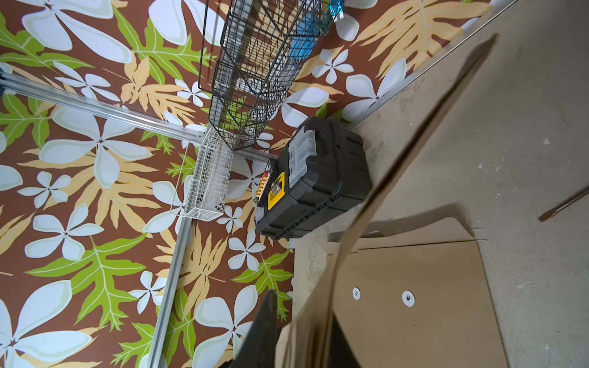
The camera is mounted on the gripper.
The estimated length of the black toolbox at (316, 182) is 412 millimetres.
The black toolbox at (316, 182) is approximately 237 millimetres in width.
